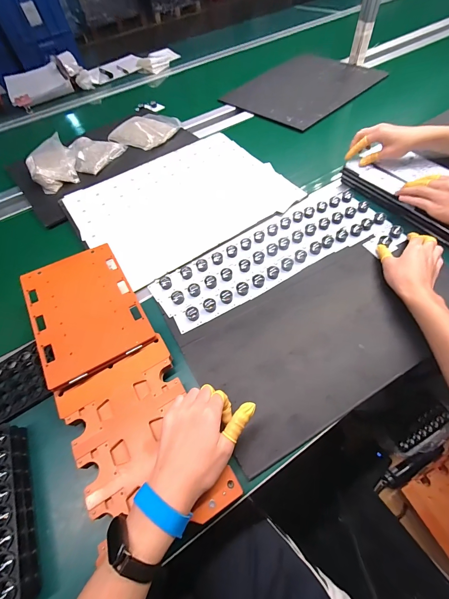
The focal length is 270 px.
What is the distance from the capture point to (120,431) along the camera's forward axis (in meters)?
0.37

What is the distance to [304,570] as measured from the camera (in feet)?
1.34

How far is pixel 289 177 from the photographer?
26.30 inches

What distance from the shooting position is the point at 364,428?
0.80 meters

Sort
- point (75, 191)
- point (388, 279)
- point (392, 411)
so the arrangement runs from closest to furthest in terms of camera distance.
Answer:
1. point (388, 279)
2. point (75, 191)
3. point (392, 411)

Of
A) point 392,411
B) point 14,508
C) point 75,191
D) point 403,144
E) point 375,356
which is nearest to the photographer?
point 14,508

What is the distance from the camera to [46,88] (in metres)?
1.02

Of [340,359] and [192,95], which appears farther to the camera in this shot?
[192,95]

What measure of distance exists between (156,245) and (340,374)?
456 millimetres

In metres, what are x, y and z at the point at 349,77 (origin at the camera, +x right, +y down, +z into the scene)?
(0.437, -0.777, 0.955)

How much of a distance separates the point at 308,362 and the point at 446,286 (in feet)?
0.98

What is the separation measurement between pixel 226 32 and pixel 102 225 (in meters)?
1.60

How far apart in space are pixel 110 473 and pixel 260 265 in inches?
15.76

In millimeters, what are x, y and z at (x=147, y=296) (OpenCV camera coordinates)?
(-145, -6, 513)

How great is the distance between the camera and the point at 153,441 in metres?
0.36

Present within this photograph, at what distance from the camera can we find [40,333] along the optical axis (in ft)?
1.38

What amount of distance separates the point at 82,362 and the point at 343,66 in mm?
1301

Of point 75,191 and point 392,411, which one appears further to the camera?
point 392,411

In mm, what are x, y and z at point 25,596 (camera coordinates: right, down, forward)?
(-220, 328, 302)

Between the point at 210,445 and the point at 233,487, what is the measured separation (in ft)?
0.21

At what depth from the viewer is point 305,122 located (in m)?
0.80

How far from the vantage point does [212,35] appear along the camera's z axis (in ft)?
4.91
